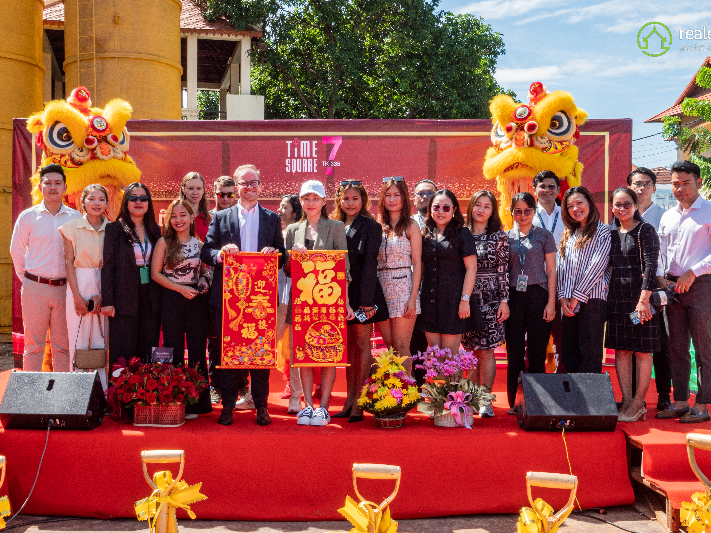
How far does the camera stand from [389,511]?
224cm

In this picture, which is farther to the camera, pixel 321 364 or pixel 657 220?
pixel 657 220

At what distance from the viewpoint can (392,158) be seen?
598 cm

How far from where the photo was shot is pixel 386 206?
12.7 ft

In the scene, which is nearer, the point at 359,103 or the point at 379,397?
the point at 379,397

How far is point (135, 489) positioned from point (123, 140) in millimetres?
3176

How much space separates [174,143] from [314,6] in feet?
35.1

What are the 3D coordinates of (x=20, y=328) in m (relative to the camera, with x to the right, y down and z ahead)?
(-3.24, 0.60, 6.12)

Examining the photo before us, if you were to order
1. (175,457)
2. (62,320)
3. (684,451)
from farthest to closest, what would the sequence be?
(62,320) > (684,451) > (175,457)

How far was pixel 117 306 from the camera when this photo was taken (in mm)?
3905

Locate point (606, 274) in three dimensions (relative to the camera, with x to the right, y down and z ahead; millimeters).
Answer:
(1541, 51, 3858)

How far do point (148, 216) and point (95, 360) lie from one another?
3.20ft

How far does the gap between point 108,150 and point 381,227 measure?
269cm

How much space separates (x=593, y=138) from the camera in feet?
19.0

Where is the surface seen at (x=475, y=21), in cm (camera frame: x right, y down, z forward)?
(310, -633, 1624)

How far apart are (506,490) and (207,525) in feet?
5.15

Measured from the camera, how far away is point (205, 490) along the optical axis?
333 cm

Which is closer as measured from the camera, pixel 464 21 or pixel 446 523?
pixel 446 523

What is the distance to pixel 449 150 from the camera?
5939mm

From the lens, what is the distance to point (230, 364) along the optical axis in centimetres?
369

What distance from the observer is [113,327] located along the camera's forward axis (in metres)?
3.95

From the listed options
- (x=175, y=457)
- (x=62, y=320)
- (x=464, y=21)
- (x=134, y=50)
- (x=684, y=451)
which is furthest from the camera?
(x=464, y=21)

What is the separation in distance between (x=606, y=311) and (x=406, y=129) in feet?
9.28
